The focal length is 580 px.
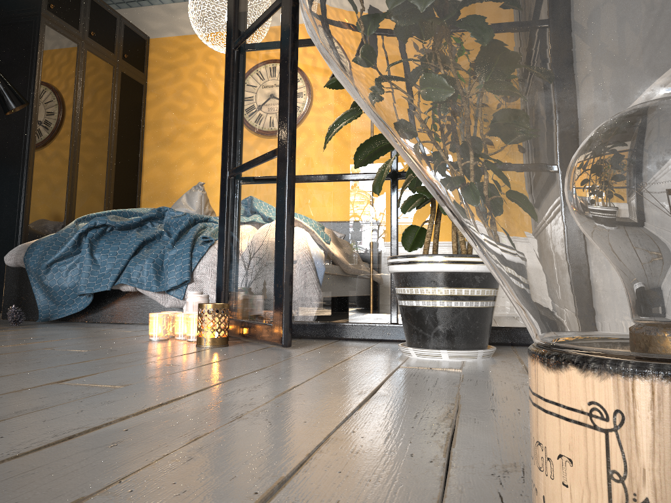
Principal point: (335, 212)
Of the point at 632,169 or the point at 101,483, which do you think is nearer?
the point at 632,169

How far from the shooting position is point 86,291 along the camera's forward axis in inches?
113

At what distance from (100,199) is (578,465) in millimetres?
5095

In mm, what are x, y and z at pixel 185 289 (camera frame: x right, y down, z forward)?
(-721, 371, 2780)

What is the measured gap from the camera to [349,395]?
1.06 m

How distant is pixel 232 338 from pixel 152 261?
85cm

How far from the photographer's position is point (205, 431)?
0.79m

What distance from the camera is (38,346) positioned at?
187 cm

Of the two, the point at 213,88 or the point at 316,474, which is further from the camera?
the point at 213,88

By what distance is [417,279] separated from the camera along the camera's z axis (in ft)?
5.46

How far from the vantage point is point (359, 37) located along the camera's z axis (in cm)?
29

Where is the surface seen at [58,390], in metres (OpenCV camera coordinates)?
(-0.52, 0.33, 1.08)

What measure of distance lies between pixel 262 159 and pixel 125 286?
1.26 m

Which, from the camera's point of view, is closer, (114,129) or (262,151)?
(262,151)

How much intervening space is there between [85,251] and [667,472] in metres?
3.07

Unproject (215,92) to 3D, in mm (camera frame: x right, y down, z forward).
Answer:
(-1132, -1135, 5486)

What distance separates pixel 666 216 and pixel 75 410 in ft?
2.99

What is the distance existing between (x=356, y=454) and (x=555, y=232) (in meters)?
0.51

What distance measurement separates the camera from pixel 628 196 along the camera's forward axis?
9.0 inches

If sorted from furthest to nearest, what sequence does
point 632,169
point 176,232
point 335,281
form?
point 176,232 > point 335,281 > point 632,169

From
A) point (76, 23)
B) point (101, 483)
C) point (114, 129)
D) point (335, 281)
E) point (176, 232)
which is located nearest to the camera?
point (101, 483)

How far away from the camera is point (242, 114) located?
232cm

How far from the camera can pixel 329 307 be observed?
2.26 metres
